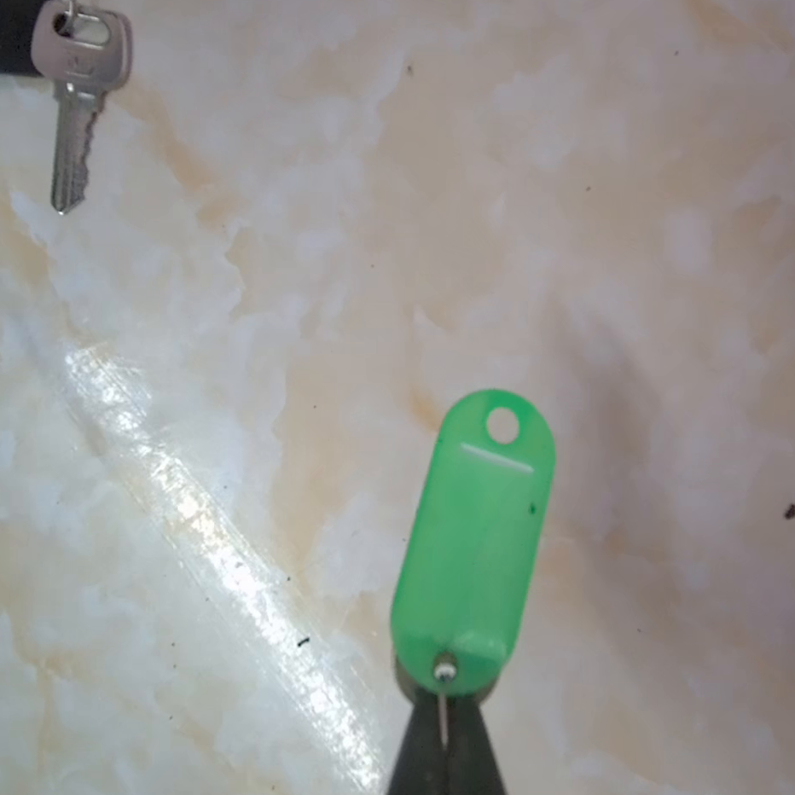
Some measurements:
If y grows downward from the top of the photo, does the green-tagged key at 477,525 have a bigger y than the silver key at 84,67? yes
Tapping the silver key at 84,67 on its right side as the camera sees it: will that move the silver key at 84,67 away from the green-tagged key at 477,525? yes
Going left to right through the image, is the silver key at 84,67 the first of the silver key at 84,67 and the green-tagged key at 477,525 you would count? yes
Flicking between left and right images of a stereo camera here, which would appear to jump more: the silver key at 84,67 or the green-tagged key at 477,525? the green-tagged key
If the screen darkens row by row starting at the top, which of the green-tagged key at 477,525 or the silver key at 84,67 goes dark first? the silver key
